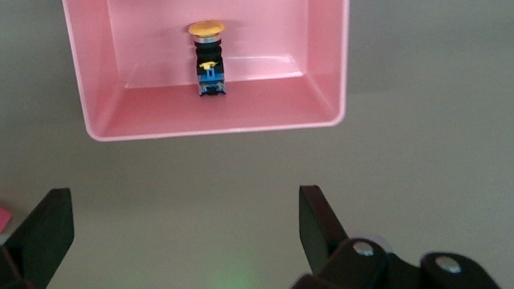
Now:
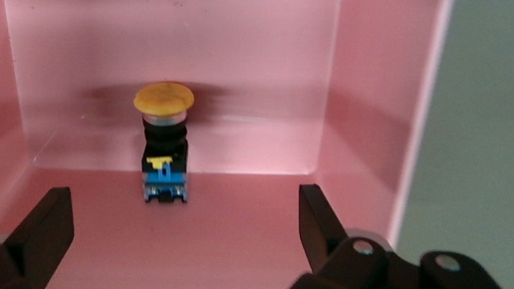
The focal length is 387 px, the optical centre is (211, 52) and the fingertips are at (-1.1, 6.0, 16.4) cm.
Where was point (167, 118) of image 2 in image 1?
[210, 37]
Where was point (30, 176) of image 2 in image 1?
[124, 93]
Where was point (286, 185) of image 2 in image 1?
[287, 82]
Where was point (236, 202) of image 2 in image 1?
[256, 93]
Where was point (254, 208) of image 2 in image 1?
[267, 94]
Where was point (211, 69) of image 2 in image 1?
[233, 10]
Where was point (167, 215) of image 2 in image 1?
[215, 101]
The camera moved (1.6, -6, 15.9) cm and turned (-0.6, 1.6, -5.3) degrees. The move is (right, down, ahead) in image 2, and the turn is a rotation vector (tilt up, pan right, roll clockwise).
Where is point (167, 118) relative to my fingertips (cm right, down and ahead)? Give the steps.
Match in image 1: (210, 37)
Lens distortion: small
With the camera's turn undone = (210, 37) rotated by (0.6, -1.6, 5.3) degrees = (201, 32)
Shift in y = 32 − 118 = -86 px
Pixels from centre = 32 − 52 = -20 px
Depth = (focal length × move down − pixels from centre × move ahead) / shift = (387 × (-6) − (-20) × 15.9) / (-86) = (-2322 − (-318)) / (-86) = -2004 / (-86) = 23.3 cm
Right of the camera = (x − centre x) × depth / focal length = (167 − 211) × 23.3 / 387 = -2.6 cm
Down from the camera = (y − centre y) × depth / focal length = (118 − 52) × 23.3 / 387 = 4.0 cm
From the fingertips = (right, down, depth) − fingertips = (-2.6, 4.0, 23.3) − (-1.1, 6.0, 16.4) = (-1.5, -2.0, 6.9) cm
Between the fingers? no
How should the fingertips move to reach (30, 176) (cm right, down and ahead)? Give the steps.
Match in image 1: (124, 93)
Lens distortion: small
With the camera's turn undone = (124, 93) rotated by (0.6, -1.6, 5.3) degrees = (109, 80)
Shift in y = 80 − 176 = -96 px
Pixels from centre = 80 − 52 = 28 px
Depth = (focal length × move down − pixels from centre × move ahead) / shift = (387 × (-6) − 28 × 15.9) / (-96) = (-2322 − 445.2) / (-96) = -2767.2 / (-96) = 28.8 cm
Right of the camera ≈ -13.6 cm
Down from the camera ≈ 9.4 cm
From the fingertips = (right, down, depth) − fingertips = (-13.6, 9.4, 28.8) − (-1.1, 6.0, 16.4) = (-12.5, 3.4, 12.4) cm
Between the fingers? no
